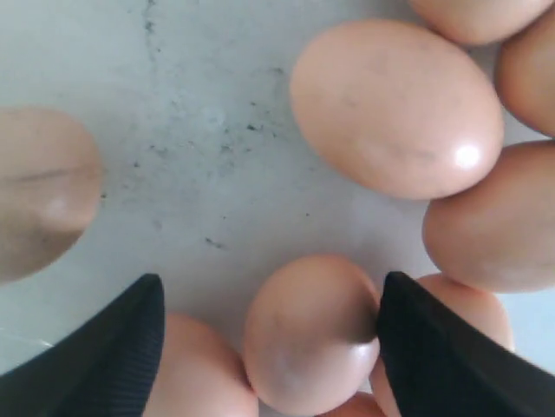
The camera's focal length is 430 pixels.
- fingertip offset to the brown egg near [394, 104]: 2.9 centimetres to the right, 5.5 centimetres up, 0.3 centimetres forward
